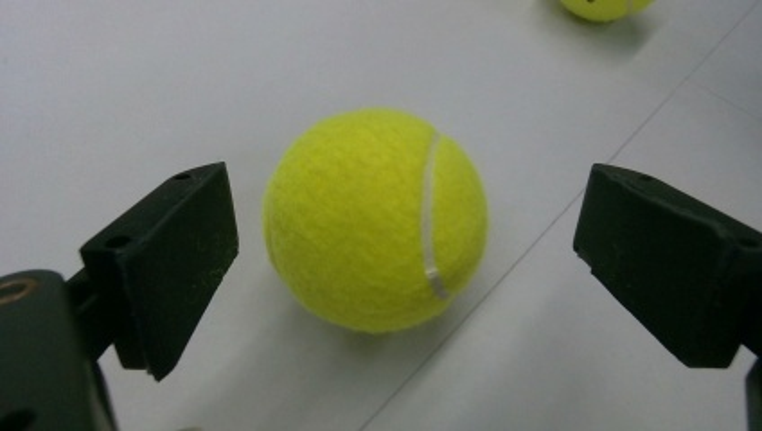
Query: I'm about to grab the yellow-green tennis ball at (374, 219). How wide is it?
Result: 59 mm
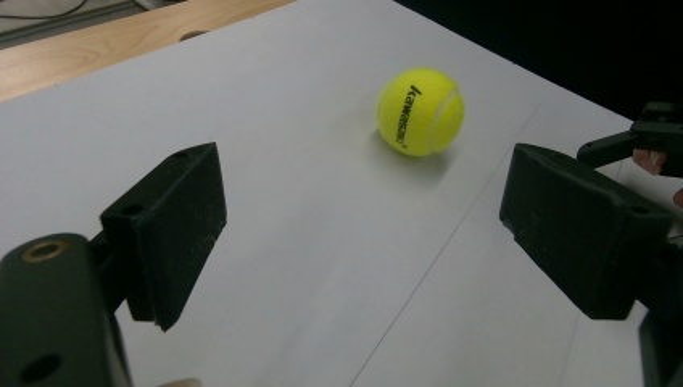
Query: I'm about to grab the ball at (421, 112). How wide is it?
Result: 62 mm
